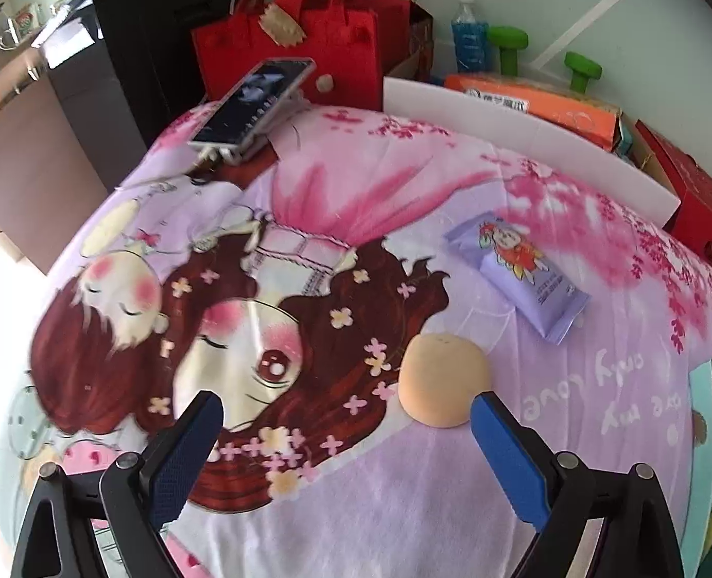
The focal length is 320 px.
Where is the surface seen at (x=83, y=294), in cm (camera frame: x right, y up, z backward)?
(-20.7, 0.0, -17.5)

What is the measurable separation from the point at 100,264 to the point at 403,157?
27.2 cm

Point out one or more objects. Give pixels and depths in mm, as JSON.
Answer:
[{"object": "big soft bed sheet", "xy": [346, 545], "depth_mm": 114}]

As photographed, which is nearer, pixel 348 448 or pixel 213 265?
pixel 348 448

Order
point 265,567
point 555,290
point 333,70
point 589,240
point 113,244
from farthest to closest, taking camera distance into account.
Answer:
point 333,70 → point 589,240 → point 113,244 → point 555,290 → point 265,567

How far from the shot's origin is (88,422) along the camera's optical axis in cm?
13.8

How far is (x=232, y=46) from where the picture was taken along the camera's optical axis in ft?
1.074

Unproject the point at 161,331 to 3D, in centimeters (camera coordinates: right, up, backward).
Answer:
(-12.3, -2.5, -17.3)

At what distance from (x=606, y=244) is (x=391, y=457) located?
257 millimetres

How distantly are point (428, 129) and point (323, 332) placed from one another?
9.85 inches

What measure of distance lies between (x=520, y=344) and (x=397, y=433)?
91 millimetres

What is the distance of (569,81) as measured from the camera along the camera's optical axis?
1.307 feet

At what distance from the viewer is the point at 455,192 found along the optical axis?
0.242 meters

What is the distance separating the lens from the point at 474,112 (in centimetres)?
29.8

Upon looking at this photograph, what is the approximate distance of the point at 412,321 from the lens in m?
0.180

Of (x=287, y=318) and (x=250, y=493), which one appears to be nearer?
(x=250, y=493)

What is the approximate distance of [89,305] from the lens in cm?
17.2

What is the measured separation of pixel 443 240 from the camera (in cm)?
21.3
